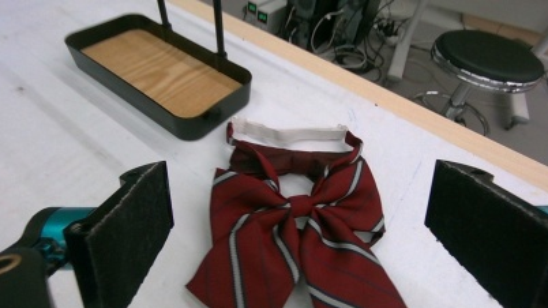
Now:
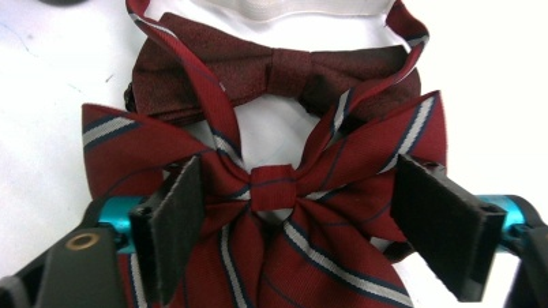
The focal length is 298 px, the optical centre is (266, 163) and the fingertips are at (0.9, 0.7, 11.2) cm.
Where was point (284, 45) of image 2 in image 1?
[297, 152]
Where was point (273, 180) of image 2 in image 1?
[299, 199]
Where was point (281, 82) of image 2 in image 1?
[298, 164]
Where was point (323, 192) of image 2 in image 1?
[323, 204]
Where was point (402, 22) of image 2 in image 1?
[351, 139]
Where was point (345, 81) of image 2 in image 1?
[327, 162]
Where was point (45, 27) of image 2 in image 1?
[183, 149]
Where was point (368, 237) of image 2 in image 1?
[351, 229]
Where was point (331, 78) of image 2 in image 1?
[321, 161]
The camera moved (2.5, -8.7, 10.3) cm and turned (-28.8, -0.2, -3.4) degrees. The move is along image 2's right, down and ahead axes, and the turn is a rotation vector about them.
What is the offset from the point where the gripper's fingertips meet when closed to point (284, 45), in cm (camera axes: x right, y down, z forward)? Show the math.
Match in image 1: (297, 152)
Lens distortion: small
Without the rotation = (297, 152) rotated by (28.8, 0.2, 3.4) degrees = (309, -13)
Disparity in y = -13 - 45 = -58 px
Pixels from centre = -13 - 163 = -176 px
Depth = (focal length * move down - pixels from centre * move ahead) / disparity = (298 * (-8.7) - (-176) * 10.3) / (-58) = (-2592.6 - (-1812.8)) / (-58) = -779.8 / (-58) = 13.4 cm
Right of the camera = (x - centre x) * depth / focal length = (284 - 266) * 13.4 / 298 = 0.8 cm
Down from the camera = (y - centre y) * depth / focal length = (45 - 163) * 13.4 / 298 = -5.3 cm
Offset = (right, down, depth) - fingertips = (0.8, -5.3, 13.4) - (0.9, 0.7, 11.2) = (-0.1, -6.0, 2.2) cm
Would closing now pinch that exact spot? no
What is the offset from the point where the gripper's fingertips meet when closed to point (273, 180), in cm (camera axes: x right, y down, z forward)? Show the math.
Match in image 1: (299, 199)
Lens distortion: small
Without the rotation = (299, 199) rotated by (28.8, 0.2, 3.4) degrees = (305, 45)
Disparity in y = 45 - 180 = -135 px
Pixels from centre = 45 - 163 = -118 px
Depth = (focal length * move down - pixels from centre * move ahead) / disparity = (298 * (-8.7) - (-118) * 10.3) / (-135) = (-2592.6 - (-1215.4)) / (-135) = -1377.2 / (-135) = 10.2 cm
Right of the camera = (x - centre x) * depth / focal length = (273 - 266) * 10.2 / 298 = 0.2 cm
Down from the camera = (y - centre y) * depth / focal length = (180 - 163) * 10.2 / 298 = 0.6 cm
Offset = (right, down, depth) - fingertips = (0.2, 0.6, 10.2) - (0.9, 0.7, 11.2) = (-0.7, -0.1, -1.0) cm
Would closing now pinch that exact spot? yes
